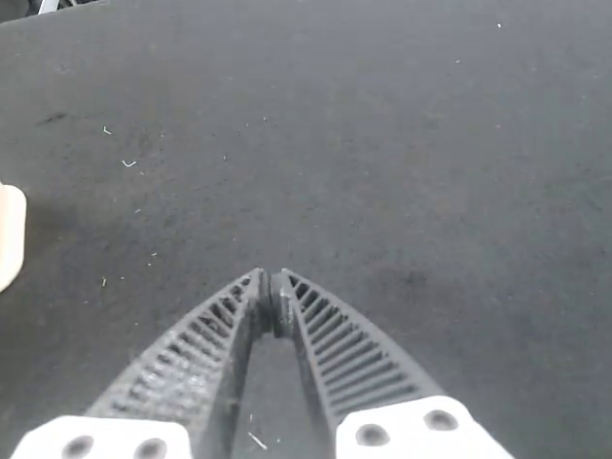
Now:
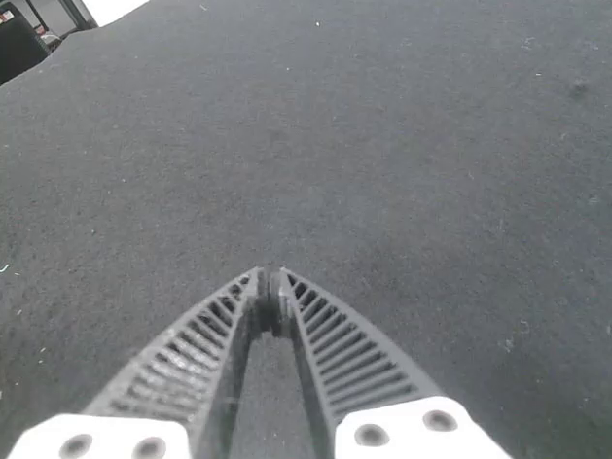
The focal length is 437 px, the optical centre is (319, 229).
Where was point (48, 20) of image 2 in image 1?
out of view
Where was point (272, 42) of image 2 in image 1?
[449, 28]
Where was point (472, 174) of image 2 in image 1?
out of view
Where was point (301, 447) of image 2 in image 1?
hidden
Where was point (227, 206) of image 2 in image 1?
[366, 178]
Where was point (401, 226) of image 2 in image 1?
[549, 262]
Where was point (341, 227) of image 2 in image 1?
[482, 240]
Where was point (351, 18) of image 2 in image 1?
[540, 31]
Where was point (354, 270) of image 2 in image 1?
[487, 289]
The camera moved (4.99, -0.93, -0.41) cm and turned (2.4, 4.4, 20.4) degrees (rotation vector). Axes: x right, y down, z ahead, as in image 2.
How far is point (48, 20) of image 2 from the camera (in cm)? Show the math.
Same point in image 1: out of view, so can't triangulate
Estimated depth ≈ 234.2 cm
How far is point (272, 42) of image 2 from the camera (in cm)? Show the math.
Same point in image 1: (449, 28)
Lens distortion: small
Without the rotation = (449, 28) rotated by (-2.4, -4.4, -20.4) degrees = (340, 26)
Shift in x = 340 - 272 = 68 px
Pixels from centre = 340 - 319 = 21 px
Depth = (focal length * move right - pixels from centre * move ahead) / shift = (437 * 4.99 - 21 * (-0.41)) / 68 = (2180.63 - (-8.61)) / 68 = 2189.24 / 68 = 32.2 cm
